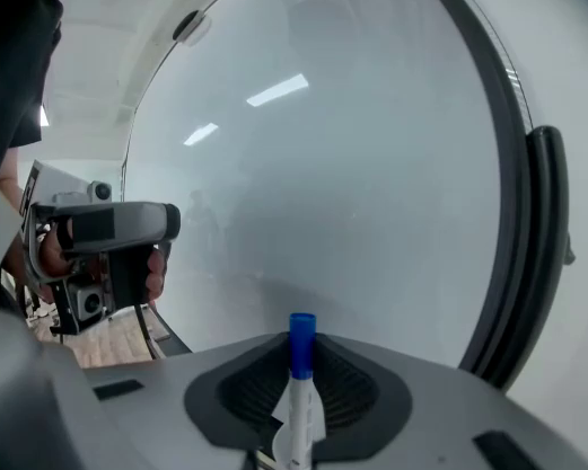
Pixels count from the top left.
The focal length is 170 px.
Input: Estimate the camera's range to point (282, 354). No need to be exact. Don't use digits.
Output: Four inches.
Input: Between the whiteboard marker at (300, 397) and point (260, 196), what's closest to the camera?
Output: The whiteboard marker at (300, 397).
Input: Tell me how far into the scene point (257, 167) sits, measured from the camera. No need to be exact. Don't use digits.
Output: Six inches.
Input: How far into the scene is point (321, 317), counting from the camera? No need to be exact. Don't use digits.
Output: Five inches.
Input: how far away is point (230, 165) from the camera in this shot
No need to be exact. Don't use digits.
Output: Seven inches.
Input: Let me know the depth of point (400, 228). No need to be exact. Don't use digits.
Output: Four inches.
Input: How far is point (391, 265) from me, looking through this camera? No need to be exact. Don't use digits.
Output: Four inches.
